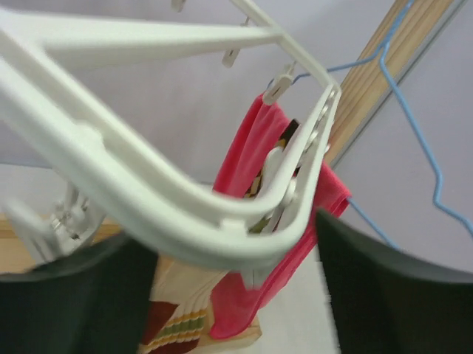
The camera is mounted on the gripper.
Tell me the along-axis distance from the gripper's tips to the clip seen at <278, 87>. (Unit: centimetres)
23.7 cm
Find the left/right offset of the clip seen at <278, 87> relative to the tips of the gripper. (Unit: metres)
right 0.049 m
